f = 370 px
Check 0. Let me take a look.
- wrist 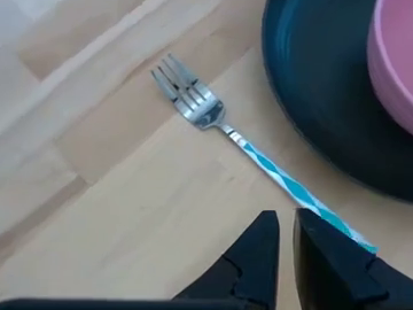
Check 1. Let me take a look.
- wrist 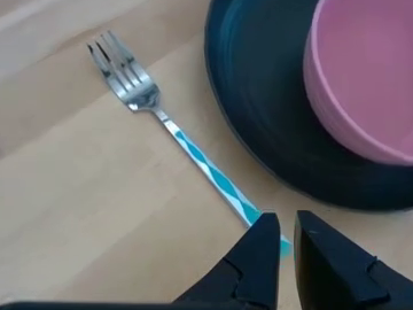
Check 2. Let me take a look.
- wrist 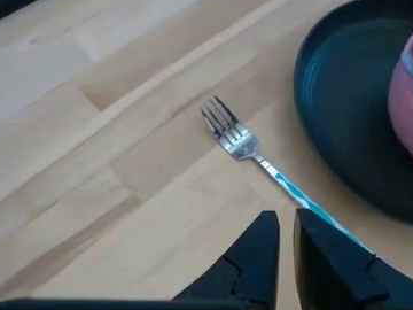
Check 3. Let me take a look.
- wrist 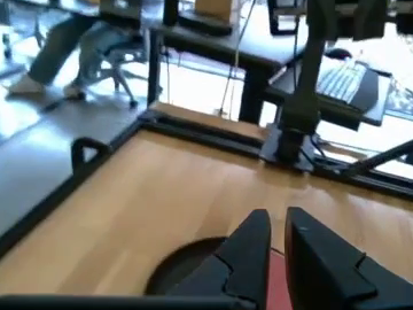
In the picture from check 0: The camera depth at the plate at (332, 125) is 276 millimetres.
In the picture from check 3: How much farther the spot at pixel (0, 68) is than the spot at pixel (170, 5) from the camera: 2310 millimetres.
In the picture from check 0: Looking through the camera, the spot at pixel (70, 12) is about 325 millimetres away.
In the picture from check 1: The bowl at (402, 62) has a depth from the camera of 303 millimetres.
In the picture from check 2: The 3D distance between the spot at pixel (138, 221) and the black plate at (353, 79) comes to 248 millimetres.
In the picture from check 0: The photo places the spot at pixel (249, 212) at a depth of 272 millimetres.
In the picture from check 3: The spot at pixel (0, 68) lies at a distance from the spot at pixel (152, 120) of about 3172 millimetres.
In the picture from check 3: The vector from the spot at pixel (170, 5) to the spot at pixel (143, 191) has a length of 742 millimetres.
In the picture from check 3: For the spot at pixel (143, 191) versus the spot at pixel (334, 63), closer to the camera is the spot at pixel (143, 191).
